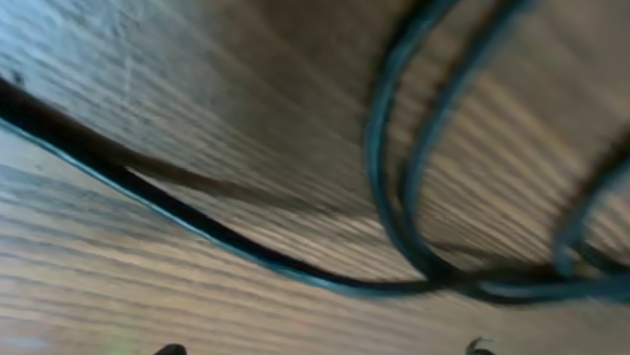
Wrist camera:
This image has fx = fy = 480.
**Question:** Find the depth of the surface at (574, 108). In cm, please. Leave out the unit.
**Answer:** 10.6

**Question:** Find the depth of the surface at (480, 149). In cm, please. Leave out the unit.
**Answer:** 11.3

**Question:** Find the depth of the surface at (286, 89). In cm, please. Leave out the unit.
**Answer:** 9.3

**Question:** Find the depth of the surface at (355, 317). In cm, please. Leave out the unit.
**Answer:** 17.9

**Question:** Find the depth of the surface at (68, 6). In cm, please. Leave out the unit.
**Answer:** 7.6

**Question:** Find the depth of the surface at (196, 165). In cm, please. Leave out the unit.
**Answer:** 10.6

